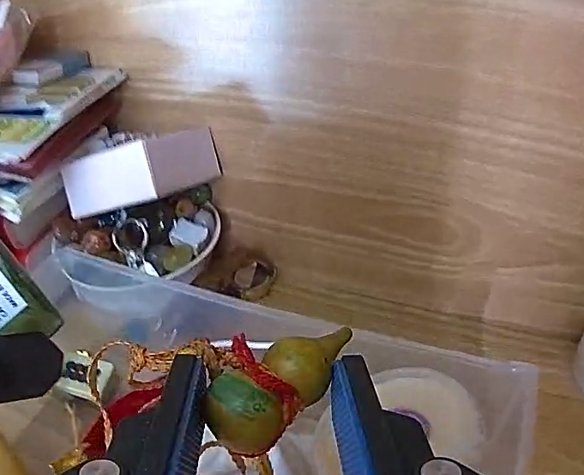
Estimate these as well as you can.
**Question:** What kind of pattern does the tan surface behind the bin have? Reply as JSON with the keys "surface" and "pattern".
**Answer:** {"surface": "tan surface behind the bin", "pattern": "wood grain"}

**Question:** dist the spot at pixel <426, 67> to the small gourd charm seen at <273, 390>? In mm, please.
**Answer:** 212 mm

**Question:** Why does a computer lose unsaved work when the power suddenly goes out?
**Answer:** Unsaved work is usually held in RAM, which loses its contents without power.

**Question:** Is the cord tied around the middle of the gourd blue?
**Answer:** No, the cord around the gourd is red.

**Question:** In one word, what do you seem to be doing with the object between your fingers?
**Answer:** Grasping

